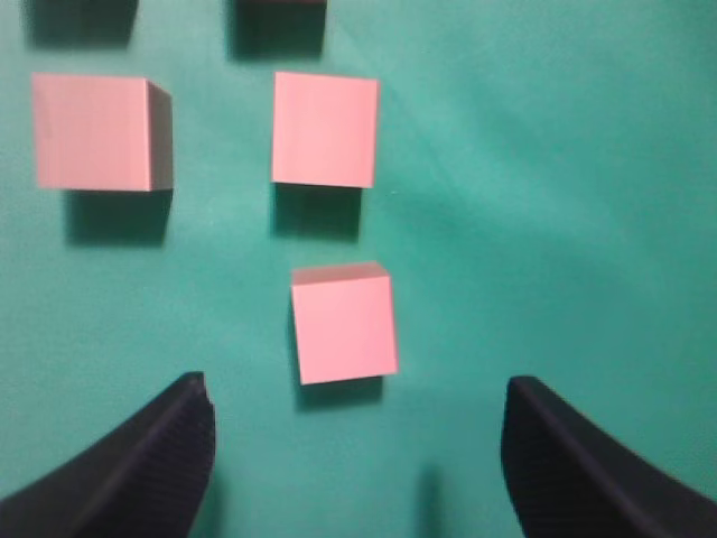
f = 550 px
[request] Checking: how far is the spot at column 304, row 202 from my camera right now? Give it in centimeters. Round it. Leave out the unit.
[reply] 19
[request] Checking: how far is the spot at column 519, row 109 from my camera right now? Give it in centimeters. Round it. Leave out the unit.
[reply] 19
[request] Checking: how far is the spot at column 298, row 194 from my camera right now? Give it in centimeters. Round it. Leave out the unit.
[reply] 19
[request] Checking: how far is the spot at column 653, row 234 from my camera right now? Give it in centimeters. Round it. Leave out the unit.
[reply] 21
